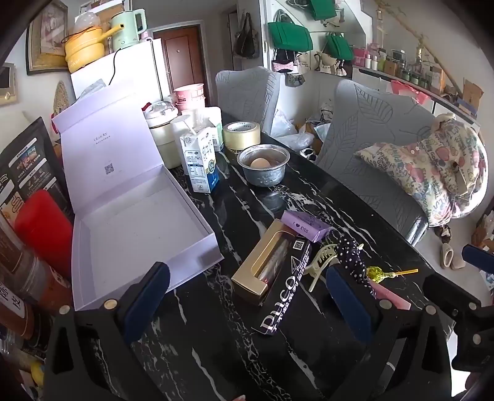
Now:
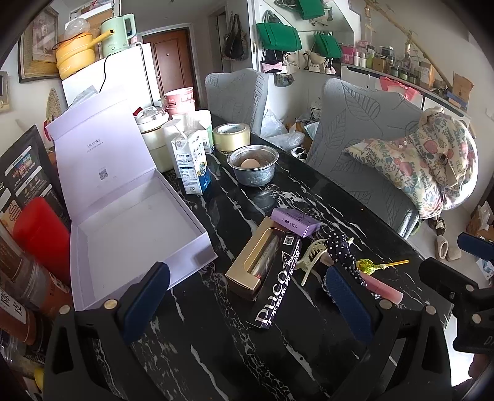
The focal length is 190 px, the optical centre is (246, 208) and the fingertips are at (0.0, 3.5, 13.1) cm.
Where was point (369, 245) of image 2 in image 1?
[378, 252]
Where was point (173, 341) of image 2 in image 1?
[174, 343]
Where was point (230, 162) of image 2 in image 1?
[240, 161]
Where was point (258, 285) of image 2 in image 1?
[265, 290]
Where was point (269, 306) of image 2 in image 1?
[275, 313]
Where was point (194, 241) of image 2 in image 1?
[200, 241]
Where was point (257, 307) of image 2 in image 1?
[262, 313]
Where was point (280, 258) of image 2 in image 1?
[289, 263]
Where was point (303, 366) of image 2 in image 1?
[306, 375]
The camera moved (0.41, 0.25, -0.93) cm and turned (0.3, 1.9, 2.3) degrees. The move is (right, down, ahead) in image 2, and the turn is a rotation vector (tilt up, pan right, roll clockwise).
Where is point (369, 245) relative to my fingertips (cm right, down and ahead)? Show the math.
Match in image 1: (378, 252)
Lens distortion: too large to triangulate
Depth ≈ 25.6 cm
Right of the camera ≈ 19.8 cm
Down from the camera ≈ 5.9 cm
From the fingertips = (right, down, depth) - fingertips = (19.8, 5.9, 25.6) - (0.0, 3.5, 13.1) = (19.8, 2.4, 12.5) cm
Between the fingers? no
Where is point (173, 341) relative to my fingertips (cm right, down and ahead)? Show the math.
Match in image 1: (174, 343)
Lens distortion: too large to triangulate
Depth ≈ 17.9 cm
Right of the camera ≈ -9.0 cm
Down from the camera ≈ 16.4 cm
From the fingertips = (right, down, depth) - fingertips = (-9.0, 16.4, 17.9) - (0.0, 3.5, 13.1) = (-9.0, 12.9, 4.8) cm
Between the fingers? no
